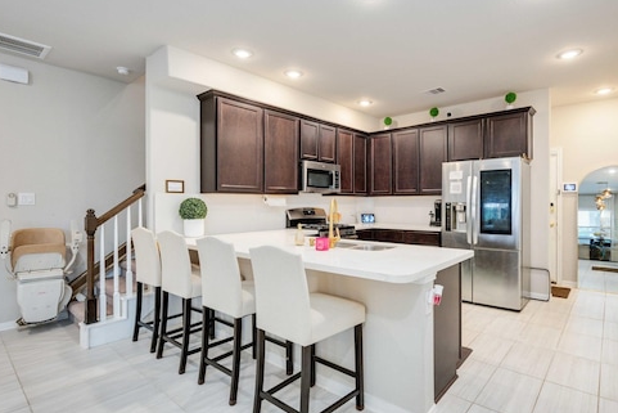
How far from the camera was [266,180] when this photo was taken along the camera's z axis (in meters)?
3.92

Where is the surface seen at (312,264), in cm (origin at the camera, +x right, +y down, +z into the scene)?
(3, 32, 188)

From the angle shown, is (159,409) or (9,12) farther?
(9,12)

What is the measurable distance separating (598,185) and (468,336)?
4150mm

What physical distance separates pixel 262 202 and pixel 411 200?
2.51m

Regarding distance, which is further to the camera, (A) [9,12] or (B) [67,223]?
(B) [67,223]

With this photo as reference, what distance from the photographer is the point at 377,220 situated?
5857 millimetres

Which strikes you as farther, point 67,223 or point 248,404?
point 67,223

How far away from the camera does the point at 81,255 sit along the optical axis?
4.06 m

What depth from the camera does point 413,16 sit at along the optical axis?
101 inches

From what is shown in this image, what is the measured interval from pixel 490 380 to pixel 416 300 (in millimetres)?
1130

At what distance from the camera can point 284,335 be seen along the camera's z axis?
1808 millimetres

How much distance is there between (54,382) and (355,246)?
7.73 ft

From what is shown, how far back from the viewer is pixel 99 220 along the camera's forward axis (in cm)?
316

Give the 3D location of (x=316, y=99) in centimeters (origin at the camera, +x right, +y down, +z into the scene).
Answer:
(12, -149, 475)

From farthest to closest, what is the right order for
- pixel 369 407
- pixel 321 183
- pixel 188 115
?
pixel 321 183 > pixel 188 115 > pixel 369 407

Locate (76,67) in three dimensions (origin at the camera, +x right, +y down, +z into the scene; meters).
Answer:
(-2.52, -1.51, 3.90)

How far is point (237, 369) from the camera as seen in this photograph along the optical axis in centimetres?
217

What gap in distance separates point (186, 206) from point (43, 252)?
1.43 meters

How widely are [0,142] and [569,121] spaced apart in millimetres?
7099

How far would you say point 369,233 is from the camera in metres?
5.14

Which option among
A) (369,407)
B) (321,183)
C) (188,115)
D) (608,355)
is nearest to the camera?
(369,407)

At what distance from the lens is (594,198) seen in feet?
18.1
